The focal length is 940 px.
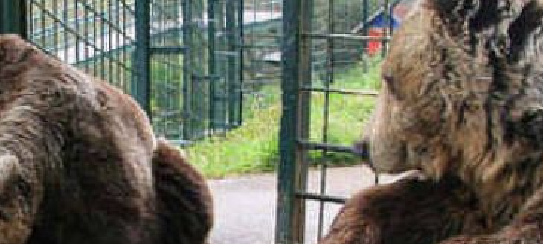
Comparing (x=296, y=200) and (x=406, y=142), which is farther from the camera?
(x=296, y=200)

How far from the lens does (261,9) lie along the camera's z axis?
36.3ft

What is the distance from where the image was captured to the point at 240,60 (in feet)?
33.0

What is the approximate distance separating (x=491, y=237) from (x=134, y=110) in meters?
2.91

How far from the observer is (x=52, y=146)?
4272 millimetres

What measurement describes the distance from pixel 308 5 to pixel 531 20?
5.27 ft

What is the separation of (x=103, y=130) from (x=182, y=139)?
5562 millimetres

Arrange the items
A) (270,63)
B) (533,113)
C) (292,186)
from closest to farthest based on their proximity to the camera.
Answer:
1. (533,113)
2. (292,186)
3. (270,63)

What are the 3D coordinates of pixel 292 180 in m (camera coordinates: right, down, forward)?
(0.09, 0.27, 4.35)

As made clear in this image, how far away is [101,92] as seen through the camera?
4.74m

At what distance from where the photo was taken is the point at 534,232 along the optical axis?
8.09 ft

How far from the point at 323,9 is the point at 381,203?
7.47 m

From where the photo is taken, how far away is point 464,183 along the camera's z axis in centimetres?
296

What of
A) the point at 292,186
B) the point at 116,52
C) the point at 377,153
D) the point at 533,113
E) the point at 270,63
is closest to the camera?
the point at 533,113

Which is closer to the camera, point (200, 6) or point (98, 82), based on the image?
point (98, 82)

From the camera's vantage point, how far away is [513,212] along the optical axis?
275 cm

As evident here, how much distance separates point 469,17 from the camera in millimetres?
2732

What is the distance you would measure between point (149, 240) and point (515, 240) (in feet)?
8.71

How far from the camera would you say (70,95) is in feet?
14.5

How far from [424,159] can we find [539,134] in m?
0.44

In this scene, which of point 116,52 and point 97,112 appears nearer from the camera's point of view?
point 97,112

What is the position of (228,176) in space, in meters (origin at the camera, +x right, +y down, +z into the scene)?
(-0.38, 0.47, 8.13)

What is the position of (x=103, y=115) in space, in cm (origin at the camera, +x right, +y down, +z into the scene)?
(-83, -3, 457)
